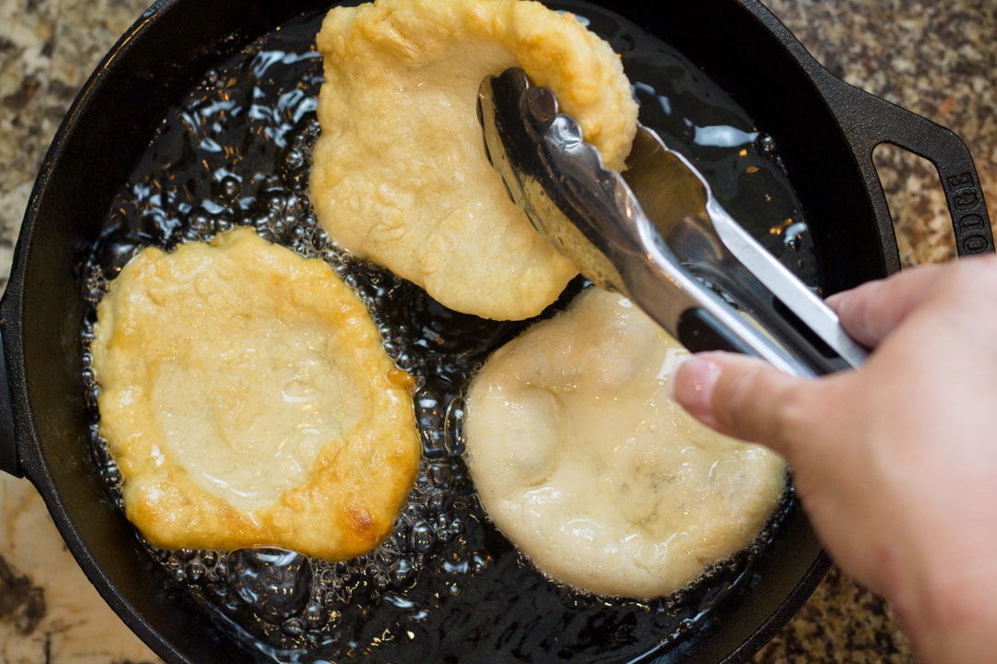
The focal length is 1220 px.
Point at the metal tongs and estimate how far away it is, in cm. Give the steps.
Position in the image: (654, 235)
Edges: (477, 103), (855, 366)
Size in pixels = sqrt((855 - 477)^2 + (366 - 103)^2) = 460 px
Physical size ≈ 14.5 cm
Distance = focal length * physical size / size in pixels = 1220 * 14.5 / 460 = 38.5 cm
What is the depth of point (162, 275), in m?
0.435
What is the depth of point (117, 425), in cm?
43.3
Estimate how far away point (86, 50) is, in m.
0.470
